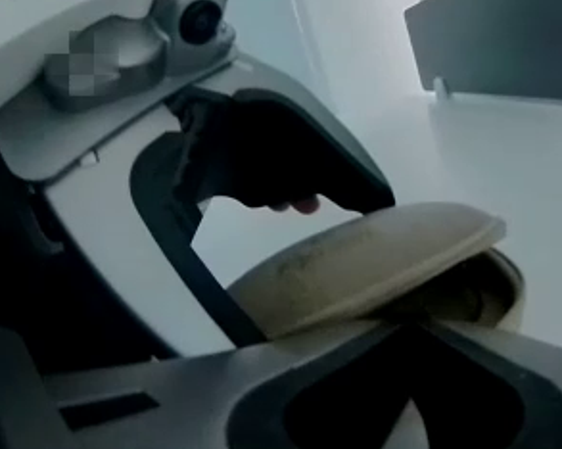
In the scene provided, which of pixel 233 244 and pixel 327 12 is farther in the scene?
pixel 327 12

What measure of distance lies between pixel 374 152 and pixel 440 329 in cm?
39.4

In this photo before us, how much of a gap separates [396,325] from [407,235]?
0.119ft

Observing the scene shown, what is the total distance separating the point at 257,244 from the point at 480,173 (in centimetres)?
25.6

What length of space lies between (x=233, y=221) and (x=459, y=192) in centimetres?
30.7

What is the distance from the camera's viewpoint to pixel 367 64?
0.883 m

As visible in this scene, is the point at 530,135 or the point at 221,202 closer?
the point at 530,135

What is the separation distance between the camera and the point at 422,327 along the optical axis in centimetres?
9.3

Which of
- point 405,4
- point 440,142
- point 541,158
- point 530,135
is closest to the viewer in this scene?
point 541,158

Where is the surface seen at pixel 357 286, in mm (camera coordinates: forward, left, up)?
(115, -29, -25)

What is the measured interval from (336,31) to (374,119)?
1.453ft

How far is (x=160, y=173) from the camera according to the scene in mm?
104

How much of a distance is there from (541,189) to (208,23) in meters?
0.269

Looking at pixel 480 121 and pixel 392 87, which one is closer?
pixel 480 121

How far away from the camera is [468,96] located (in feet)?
1.649

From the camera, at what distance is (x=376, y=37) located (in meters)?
0.837

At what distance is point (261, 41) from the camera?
0.884 meters

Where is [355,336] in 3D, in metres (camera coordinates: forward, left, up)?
(0.099, -0.023, -0.039)

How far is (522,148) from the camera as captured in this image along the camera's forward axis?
0.243 metres

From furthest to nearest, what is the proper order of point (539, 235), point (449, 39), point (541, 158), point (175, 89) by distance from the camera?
point (449, 39), point (541, 158), point (539, 235), point (175, 89)

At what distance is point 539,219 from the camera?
0.157 m

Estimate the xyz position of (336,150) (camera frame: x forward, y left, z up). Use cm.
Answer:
(14.2, -2.6, 3.6)

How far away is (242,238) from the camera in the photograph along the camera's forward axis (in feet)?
1.216
